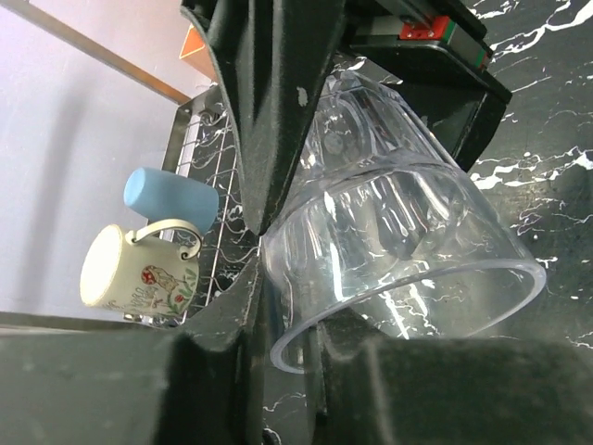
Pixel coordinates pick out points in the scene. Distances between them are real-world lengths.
Please give distance of the spot at pixel <195, 101> from the spot at pixel <353, 322>. Round it. -> I'd say 0.62 metres.
Please give distance of the spot at pixel <501, 130> from the spot at pixel <111, 107>. Round it. -> I'd say 0.59 metres.
Please give distance of the spot at pixel <20, 273> from the spot at pixel <517, 184>. Round it. -> I'd say 0.64 metres.
Give me the range from the camera to the spot at pixel <195, 101>. Round it. -> Somewhere near 0.63 metres.
Which is the far one, the spot at pixel <517, 184> or the spot at pixel <353, 322>? -> I think the spot at pixel <517, 184>.
Depth estimate for the spot at pixel <501, 130>, please. Round it. -> 0.32 metres.
i need the depth for the spot at pixel <561, 138>
Round it. -> Maybe 0.29 metres.
